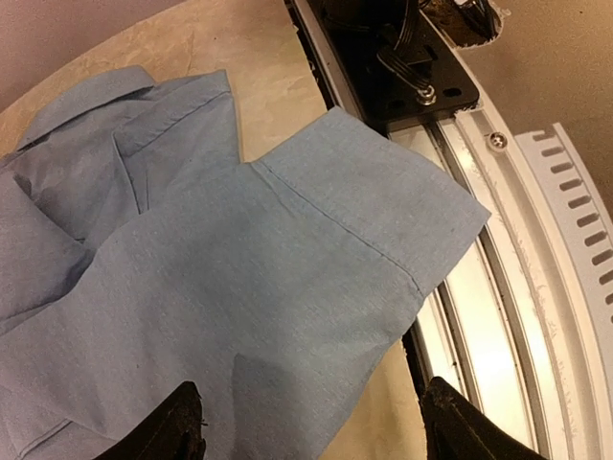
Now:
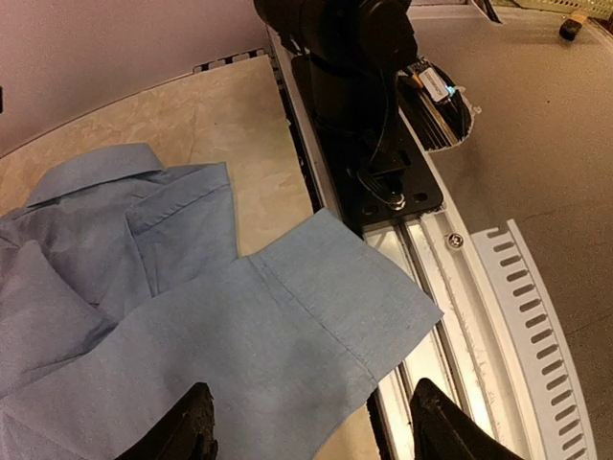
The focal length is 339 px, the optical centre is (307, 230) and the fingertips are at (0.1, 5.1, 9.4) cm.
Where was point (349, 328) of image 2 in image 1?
[381, 229]
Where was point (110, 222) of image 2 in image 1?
[100, 150]
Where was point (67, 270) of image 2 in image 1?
[54, 207]
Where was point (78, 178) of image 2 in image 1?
[66, 109]
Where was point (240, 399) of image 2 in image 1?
[245, 327]
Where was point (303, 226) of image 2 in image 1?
[312, 126]
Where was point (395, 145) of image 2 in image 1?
[418, 39]
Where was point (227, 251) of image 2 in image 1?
[227, 161]
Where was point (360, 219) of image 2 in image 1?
[384, 116]
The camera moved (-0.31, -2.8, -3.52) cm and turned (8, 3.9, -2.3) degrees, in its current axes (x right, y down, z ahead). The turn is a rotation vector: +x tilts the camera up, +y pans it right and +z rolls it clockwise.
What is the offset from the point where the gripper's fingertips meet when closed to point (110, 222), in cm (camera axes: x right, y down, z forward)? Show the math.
In image 1: (100, 150)
Lens distortion: too large to triangulate
Estimated depth: about 22.6 cm
Right of the camera: about -14.8 cm
Down from the camera: about -0.6 cm
From the fingertips = (right, down, depth) - fingertips = (-14.8, -0.6, 22.6) - (0.1, 5.1, 9.4) = (-14.9, -5.7, 13.2) cm
Would closing now pinch that exact spot? no
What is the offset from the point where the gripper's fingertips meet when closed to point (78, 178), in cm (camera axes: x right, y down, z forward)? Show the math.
In image 1: (66, 109)
Lens distortion: too large to triangulate
Estimated depth: about 23.8 cm
Right of the camera: about -19.3 cm
Down from the camera: about -4.4 cm
From the fingertips = (right, down, depth) - fingertips = (-19.3, -4.4, 23.8) - (0.1, 5.1, 9.4) = (-19.4, -9.5, 14.4) cm
Would closing now pinch that exact spot? no
